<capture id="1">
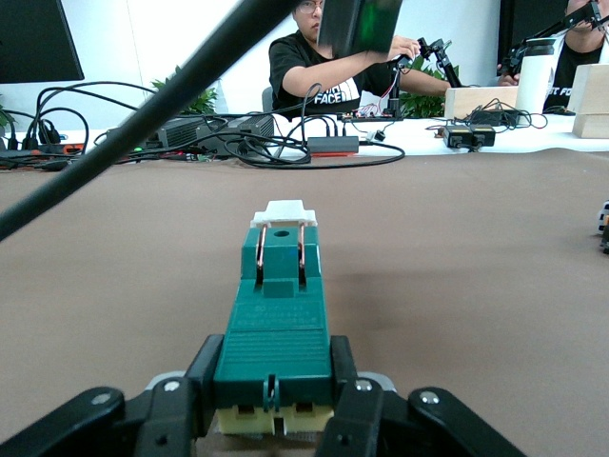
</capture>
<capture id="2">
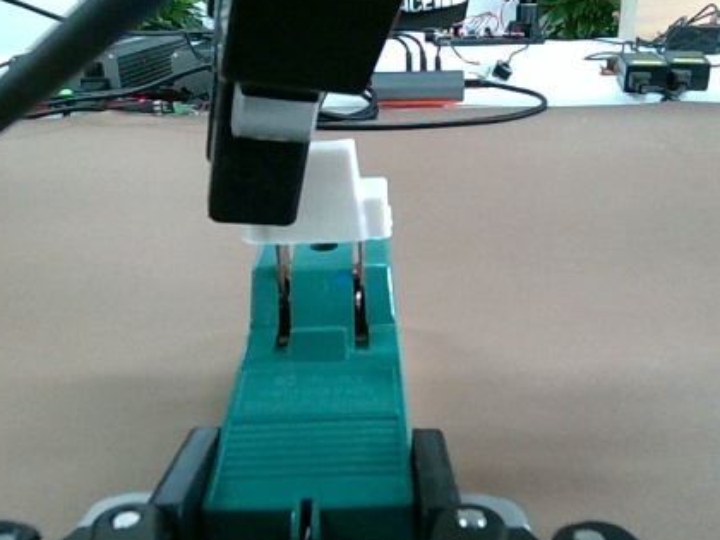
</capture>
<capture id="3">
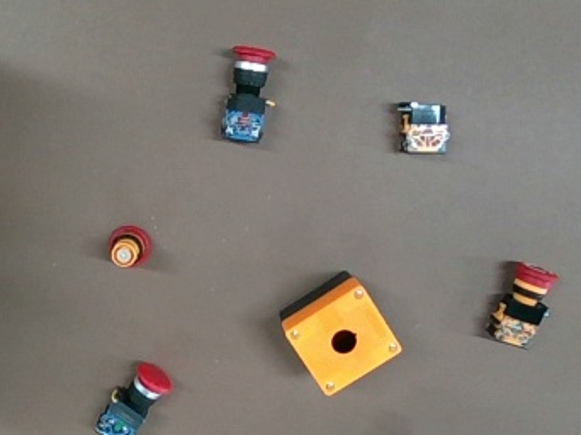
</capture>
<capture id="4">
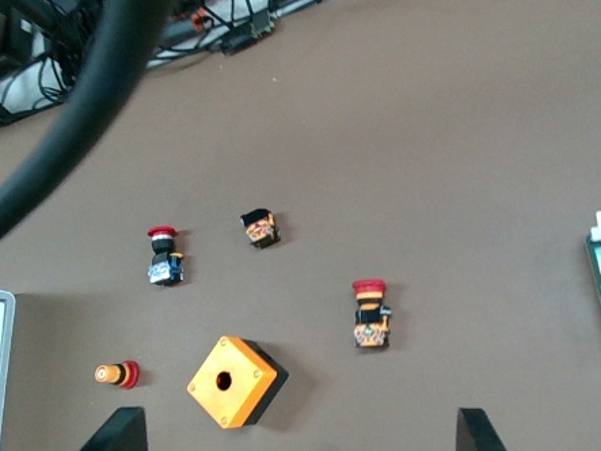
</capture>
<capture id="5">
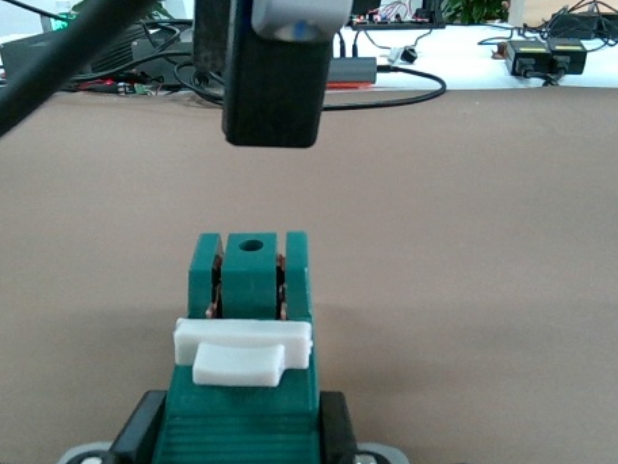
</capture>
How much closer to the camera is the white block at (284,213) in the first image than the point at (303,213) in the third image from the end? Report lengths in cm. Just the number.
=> 38.8
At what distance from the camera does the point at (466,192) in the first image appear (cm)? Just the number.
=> 42.6
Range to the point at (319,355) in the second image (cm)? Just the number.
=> 17.7
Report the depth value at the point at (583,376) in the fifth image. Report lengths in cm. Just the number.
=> 19.6
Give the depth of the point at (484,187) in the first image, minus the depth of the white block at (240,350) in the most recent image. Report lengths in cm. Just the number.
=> 30.0
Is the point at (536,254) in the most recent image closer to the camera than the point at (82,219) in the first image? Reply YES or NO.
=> YES
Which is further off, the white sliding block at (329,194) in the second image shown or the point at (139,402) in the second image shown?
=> point at (139,402) in the second image shown
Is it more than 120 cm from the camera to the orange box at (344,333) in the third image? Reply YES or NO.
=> NO
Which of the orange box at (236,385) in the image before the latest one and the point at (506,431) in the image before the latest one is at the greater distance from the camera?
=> orange box at (236,385) in the image before the latest one
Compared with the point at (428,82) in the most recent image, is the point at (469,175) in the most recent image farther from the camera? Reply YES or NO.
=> NO
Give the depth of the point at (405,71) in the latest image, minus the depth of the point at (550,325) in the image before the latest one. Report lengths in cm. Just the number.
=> 14.5
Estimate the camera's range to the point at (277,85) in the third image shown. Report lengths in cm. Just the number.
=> 59.8
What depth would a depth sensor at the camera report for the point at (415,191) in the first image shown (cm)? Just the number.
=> 43.8
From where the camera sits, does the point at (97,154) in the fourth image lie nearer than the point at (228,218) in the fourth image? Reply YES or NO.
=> NO
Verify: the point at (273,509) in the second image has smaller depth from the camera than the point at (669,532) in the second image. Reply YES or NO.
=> YES
